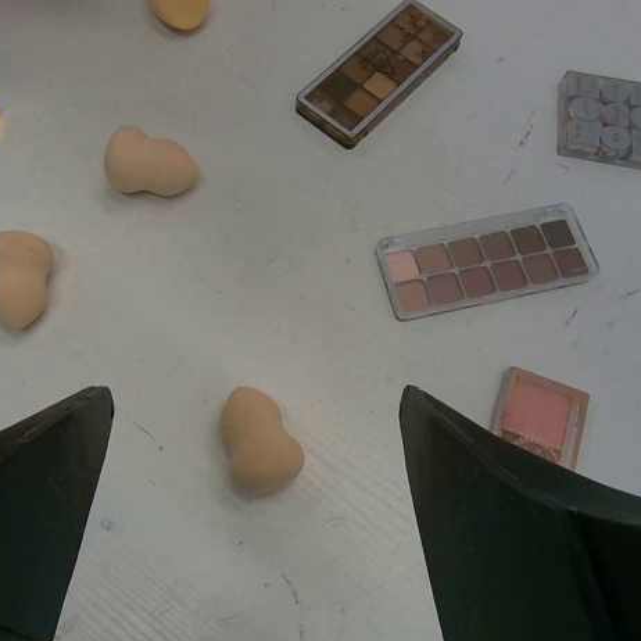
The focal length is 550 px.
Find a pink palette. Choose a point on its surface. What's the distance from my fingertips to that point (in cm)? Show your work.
Where the fingertips would meet: pixel (254, 401), depth: about 14.9 cm
Pink palette: pixel (541, 412), depth: about 30.7 cm
Ahead = object depth - fingertip depth = 30.7 - 14.9 = 15.8 cm
Right of the fingertips: about 15.6 cm
Down from the fingertips: about 2.4 cm
Total distance = sqrt(ahead^2 + right^2 + down^2) = sqrt(15.8^2 + 15.6^2 + 2.4^2) = 22.3 cm
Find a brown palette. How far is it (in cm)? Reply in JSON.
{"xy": [396, 56], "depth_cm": 38.5}
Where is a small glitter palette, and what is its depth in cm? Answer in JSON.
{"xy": [612, 118], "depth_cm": 37.1}
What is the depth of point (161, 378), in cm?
31.3
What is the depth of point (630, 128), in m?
0.369
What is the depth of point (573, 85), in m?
0.379
